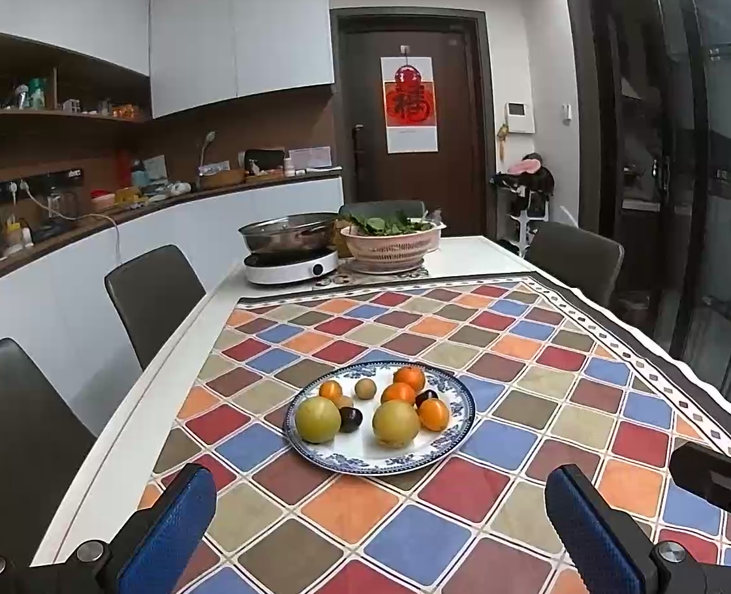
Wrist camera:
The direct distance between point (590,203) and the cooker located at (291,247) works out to 168 cm.
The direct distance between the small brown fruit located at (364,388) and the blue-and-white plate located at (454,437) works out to 14 cm.
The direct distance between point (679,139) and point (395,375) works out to 165 cm.
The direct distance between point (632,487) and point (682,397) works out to 22 cm.
